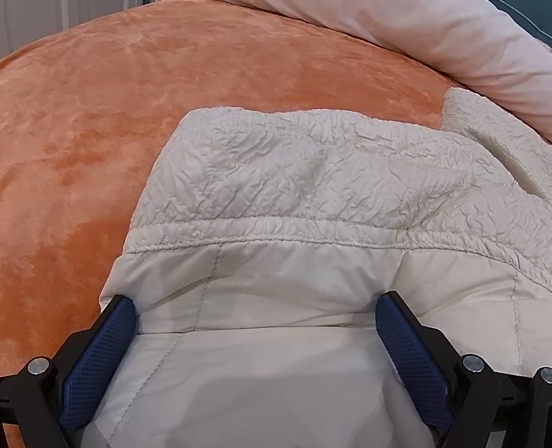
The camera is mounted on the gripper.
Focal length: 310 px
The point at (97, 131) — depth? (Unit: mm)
Looks like 160 mm.
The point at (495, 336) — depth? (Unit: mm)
Looks like 99 mm.
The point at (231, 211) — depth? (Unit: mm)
Looks like 108 mm.
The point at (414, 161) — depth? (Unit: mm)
Looks like 136 mm.
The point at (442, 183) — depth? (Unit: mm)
Looks like 128 mm.
